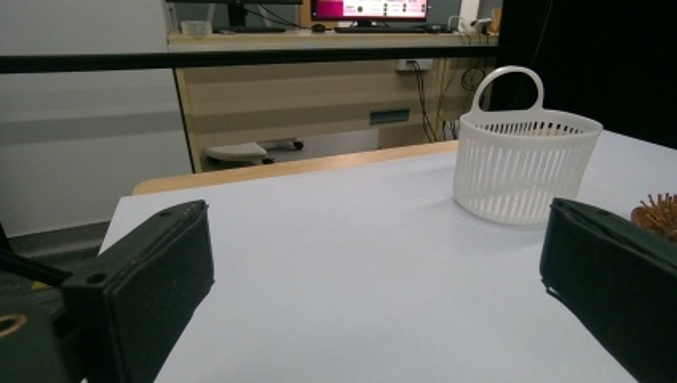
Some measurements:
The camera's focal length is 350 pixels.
How wide is the basket, so I know how far to open the claw, in centimeters? Format: JSON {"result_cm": 12.4}
Tell me how far into the scene the basket sits, measured from the camera. (in centimeters) Format: JSON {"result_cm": 30.4}
